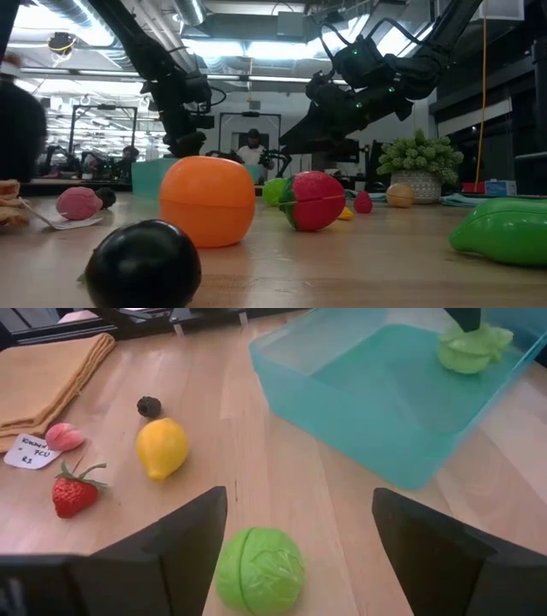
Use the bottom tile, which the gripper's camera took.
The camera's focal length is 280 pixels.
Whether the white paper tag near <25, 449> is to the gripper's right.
No.
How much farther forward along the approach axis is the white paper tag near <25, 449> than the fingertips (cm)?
About 18 cm.
